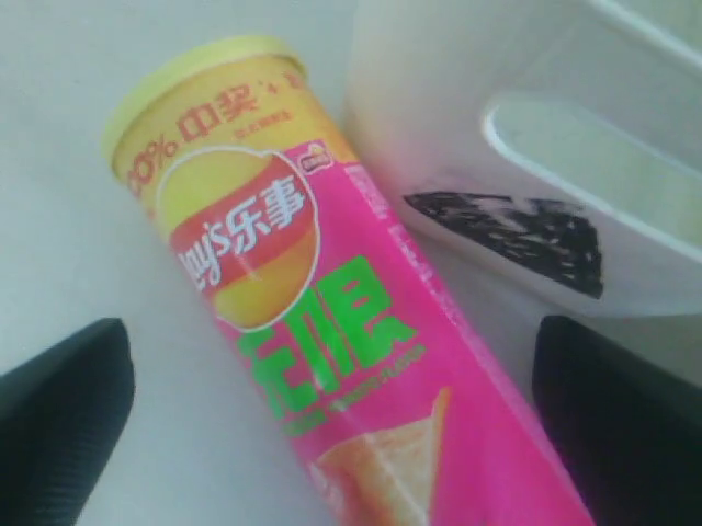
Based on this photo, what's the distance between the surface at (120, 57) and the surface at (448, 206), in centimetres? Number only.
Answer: 16.0
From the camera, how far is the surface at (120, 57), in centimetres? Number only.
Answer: 23.9
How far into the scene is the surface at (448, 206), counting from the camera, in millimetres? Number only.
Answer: 183
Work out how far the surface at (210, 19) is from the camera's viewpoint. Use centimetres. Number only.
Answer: 25.2
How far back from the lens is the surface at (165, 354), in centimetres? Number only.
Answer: 20.5
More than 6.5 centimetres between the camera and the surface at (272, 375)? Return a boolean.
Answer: true
